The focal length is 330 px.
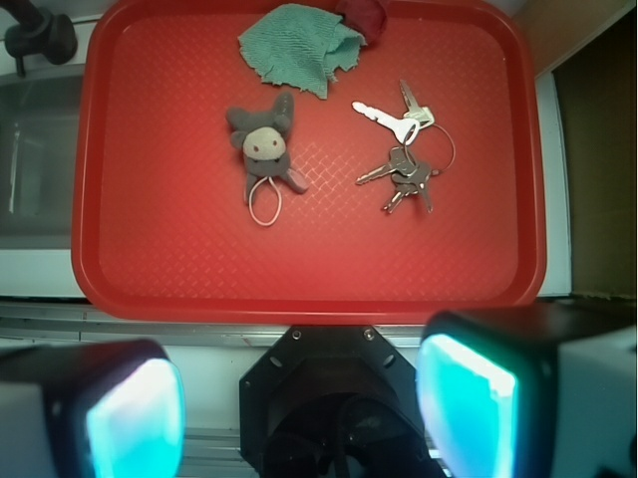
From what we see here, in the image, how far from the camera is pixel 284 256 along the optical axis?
278mm

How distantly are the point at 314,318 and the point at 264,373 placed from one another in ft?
0.190

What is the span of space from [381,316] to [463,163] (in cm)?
15.4

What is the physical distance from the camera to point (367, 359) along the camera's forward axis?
254mm

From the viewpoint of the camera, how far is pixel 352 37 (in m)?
0.272

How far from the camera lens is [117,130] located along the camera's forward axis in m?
0.279

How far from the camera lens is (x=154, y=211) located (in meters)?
0.277

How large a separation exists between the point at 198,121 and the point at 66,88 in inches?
5.27

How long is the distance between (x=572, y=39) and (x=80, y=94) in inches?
16.81

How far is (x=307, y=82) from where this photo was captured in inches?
11.14

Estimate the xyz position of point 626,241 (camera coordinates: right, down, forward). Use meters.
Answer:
(0.263, -0.002, 0.241)

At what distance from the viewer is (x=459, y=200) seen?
0.285 metres

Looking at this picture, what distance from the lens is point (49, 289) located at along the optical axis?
0.897 feet

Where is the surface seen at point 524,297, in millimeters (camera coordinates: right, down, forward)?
(188, 45, 270)

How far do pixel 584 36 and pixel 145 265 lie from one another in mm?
401

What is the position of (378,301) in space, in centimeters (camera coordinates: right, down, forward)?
(6.4, 4.9, 27.7)

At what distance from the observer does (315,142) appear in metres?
0.284

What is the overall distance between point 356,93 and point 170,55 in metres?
0.169
